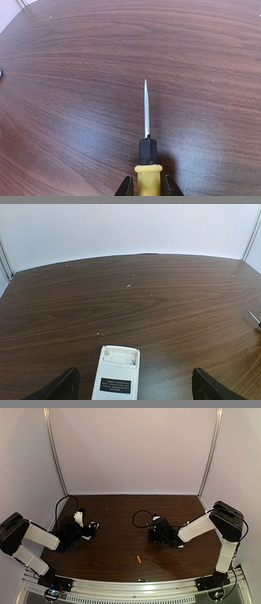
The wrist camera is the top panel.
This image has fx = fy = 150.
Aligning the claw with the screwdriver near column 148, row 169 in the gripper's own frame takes 0 mm to the left and 15 mm up.
